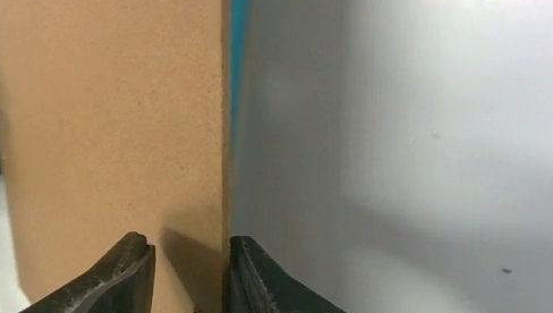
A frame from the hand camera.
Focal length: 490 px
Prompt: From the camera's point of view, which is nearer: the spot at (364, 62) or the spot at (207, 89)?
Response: the spot at (207, 89)

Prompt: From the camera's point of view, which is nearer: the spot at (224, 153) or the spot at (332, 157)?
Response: the spot at (224, 153)

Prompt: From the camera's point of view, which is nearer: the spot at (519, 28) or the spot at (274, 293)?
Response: the spot at (274, 293)

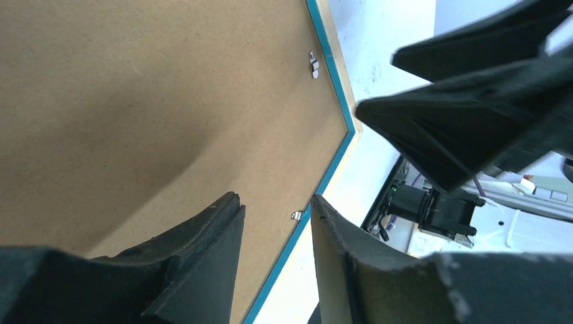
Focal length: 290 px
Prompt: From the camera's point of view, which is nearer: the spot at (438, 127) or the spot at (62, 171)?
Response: the spot at (62, 171)

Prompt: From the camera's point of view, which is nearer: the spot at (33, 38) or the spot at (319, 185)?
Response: the spot at (33, 38)

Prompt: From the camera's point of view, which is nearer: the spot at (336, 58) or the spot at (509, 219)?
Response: the spot at (336, 58)

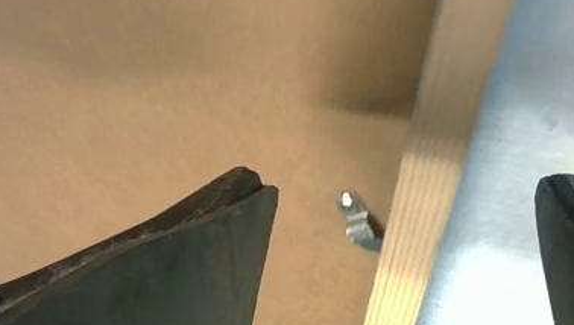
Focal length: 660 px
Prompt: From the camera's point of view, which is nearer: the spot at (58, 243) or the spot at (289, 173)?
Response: the spot at (289, 173)

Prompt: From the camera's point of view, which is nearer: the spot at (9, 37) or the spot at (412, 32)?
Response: the spot at (412, 32)

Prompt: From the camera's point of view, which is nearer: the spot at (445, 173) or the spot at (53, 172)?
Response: the spot at (445, 173)

